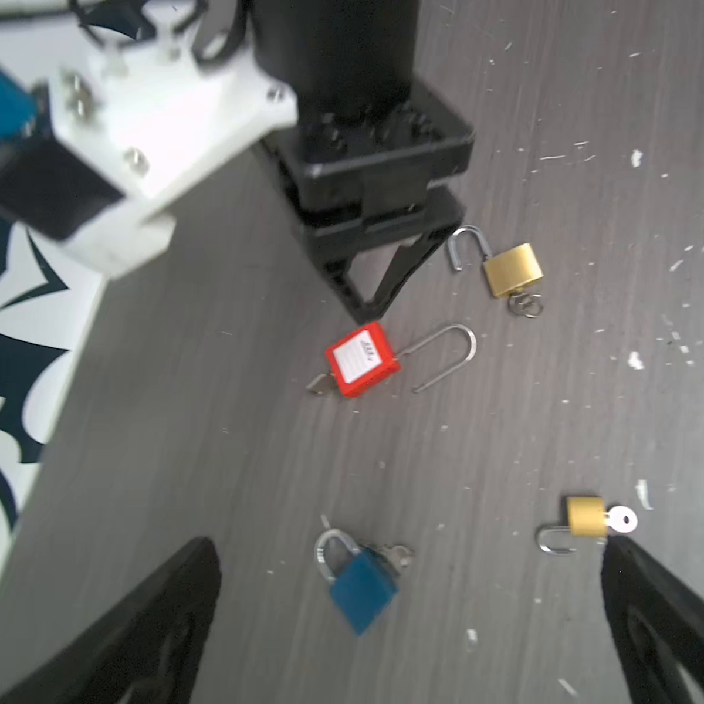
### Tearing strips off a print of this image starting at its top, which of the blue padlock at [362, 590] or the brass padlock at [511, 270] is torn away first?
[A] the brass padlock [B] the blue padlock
A

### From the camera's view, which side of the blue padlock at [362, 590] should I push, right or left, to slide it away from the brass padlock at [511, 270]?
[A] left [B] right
B

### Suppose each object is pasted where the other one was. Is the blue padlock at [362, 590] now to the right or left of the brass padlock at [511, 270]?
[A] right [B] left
A

